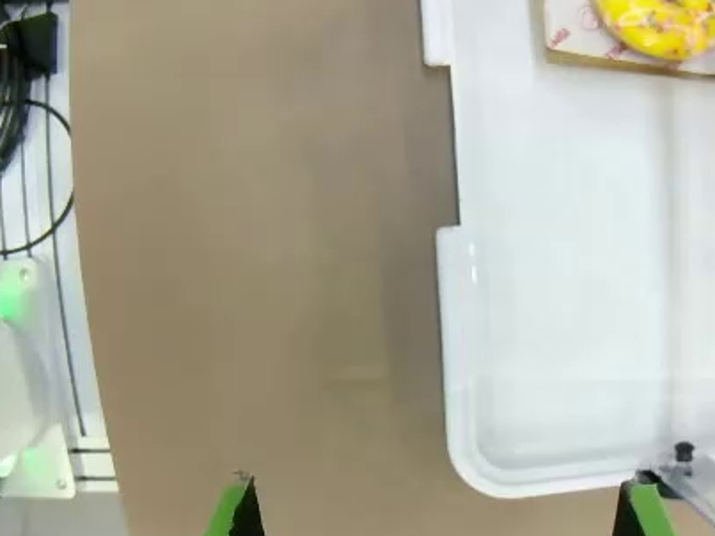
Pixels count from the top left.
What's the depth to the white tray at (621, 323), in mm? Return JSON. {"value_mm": 403}
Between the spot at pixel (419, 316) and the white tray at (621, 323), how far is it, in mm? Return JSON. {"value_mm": 136}
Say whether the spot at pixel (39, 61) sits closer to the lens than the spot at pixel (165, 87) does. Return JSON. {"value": false}
